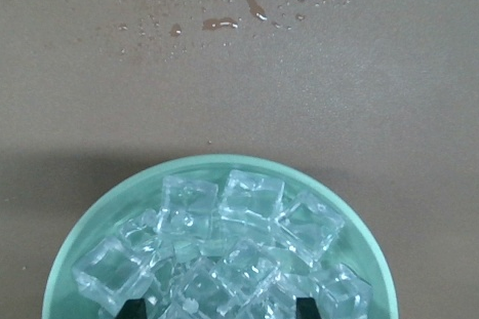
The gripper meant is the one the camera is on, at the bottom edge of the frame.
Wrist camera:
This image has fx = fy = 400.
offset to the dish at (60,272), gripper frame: Left by 0.060 meters, up by 0.023 meters and back by 0.011 meters
